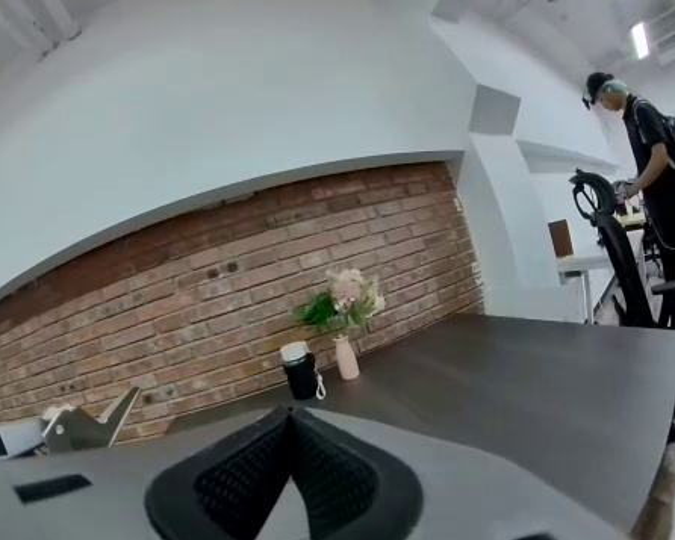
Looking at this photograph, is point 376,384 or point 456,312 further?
point 456,312

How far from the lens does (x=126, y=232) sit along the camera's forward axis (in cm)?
55.2

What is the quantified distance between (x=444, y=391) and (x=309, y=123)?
2.830ft

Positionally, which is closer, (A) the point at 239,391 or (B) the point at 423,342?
(A) the point at 239,391

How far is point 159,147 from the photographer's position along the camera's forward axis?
1.794ft

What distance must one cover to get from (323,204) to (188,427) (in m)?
0.88

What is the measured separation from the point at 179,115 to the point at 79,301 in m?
0.76

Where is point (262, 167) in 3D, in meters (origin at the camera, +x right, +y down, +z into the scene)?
(-0.217, -0.319, 0.646)

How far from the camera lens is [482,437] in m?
0.29

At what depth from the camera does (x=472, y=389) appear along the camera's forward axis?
1.407 ft

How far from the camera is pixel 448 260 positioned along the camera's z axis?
3.267 feet

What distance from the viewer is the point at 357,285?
61.5 centimetres

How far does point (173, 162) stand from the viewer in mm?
558

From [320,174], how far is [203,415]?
0.91 metres

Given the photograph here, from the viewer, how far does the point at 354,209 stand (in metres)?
0.88

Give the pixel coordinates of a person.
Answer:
(643, 142)

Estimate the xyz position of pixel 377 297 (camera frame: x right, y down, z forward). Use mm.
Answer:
(111, 73, 630)

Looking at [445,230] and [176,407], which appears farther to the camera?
[445,230]
